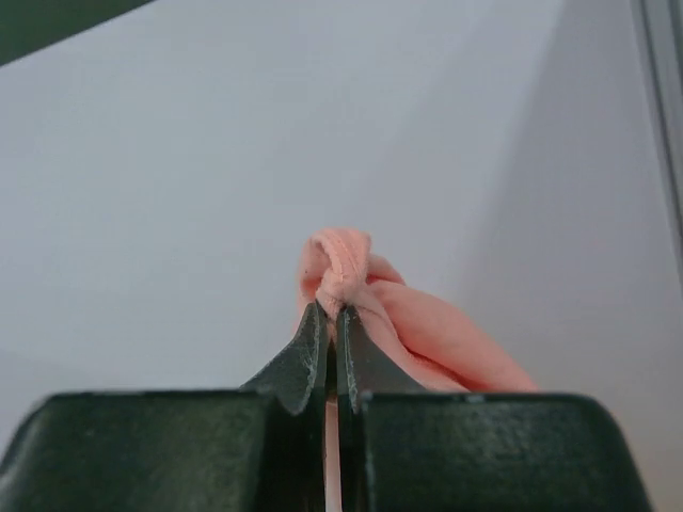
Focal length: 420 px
(1) Estimate depth: the salmon-pink t-shirt seen at (427, 331).
Solution: ~0.164 meters
(2) Is the gap between the camera and point (614, 152) smaller than 0.2 meters? (Y/N)
Solution: N
(3) Distance of point (575, 57) from camera < 0.18 meters? (Y/N)
Solution: N
(4) How far off is point (580, 205) from whoever took this picture?
Solution: ~0.422 meters
(5) Give me the range from the camera to point (207, 27).
Solution: ~0.482 meters
(6) Where along the depth axis is point (275, 297), counting from the camera?
Solution: ~0.449 meters
